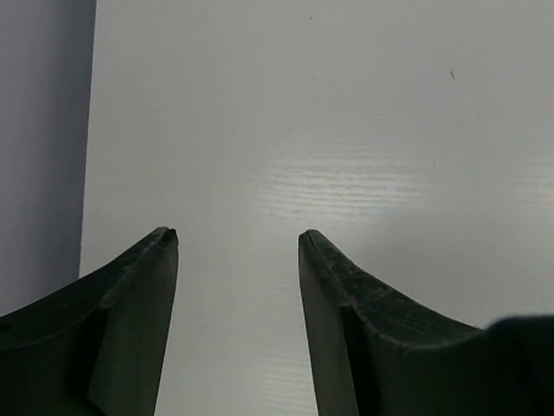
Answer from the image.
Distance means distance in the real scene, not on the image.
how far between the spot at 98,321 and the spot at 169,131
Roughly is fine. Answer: About 30 centimetres
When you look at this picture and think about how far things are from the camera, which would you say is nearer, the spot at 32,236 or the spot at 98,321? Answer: The spot at 98,321
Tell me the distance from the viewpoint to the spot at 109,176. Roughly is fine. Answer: About 38 centimetres
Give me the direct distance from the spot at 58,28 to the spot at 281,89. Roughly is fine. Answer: About 20 centimetres
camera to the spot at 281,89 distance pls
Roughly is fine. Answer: About 35 centimetres
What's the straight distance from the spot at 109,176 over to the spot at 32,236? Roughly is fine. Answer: About 8 centimetres
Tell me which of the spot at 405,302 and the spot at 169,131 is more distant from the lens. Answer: The spot at 169,131
